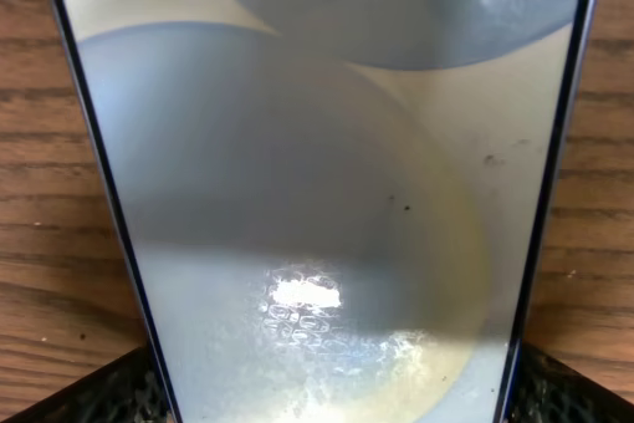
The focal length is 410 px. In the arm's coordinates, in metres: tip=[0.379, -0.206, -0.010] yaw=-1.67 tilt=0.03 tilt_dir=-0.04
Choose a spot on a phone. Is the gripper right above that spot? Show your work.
Phone: at (327, 132)
Spot straight below the gripper: (340, 367)
Gap right in the image ≈ -0.002 m
Gap up in the image ≈ 0.056 m
Image right, in the arm's axes = (cos(yaw), sin(yaw)) = (cos(-1.67), sin(-1.67)) = (-0.099, -0.995)
Image up, in the arm's axes = (-sin(yaw), cos(yaw)) = (0.995, -0.099)
Move = gap right * image right + gap up * image up = -0.002 * (-0.099, -0.995) + 0.056 * (0.995, -0.099) = (0.056, -0.004) m
Goal = tip + move = (0.379, -0.206) + (0.056, -0.004) = (0.435, -0.210) m
Distance to move = sqrt(0.056^2 + (-0.004)^2) = 0.056 m
Lined up (within 0.02 m)? 0.056 >= 0.02, so no
